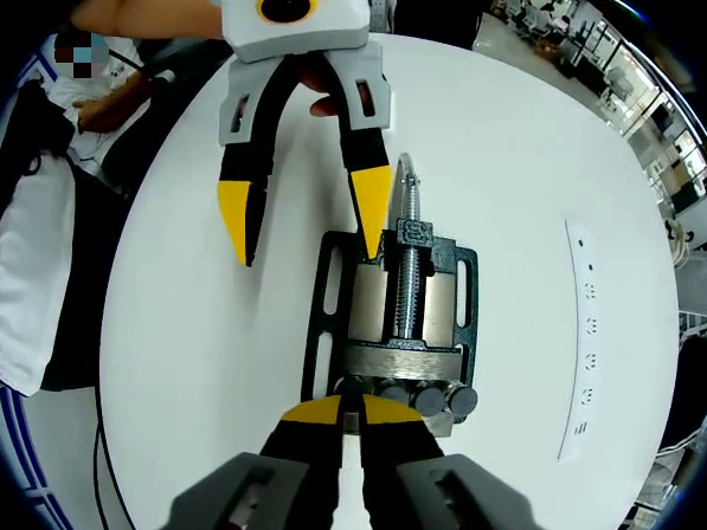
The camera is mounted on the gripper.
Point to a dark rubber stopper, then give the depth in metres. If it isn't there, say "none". x=423, y=399, 0.122 meters
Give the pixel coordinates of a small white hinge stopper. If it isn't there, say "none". none
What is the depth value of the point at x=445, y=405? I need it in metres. 0.123
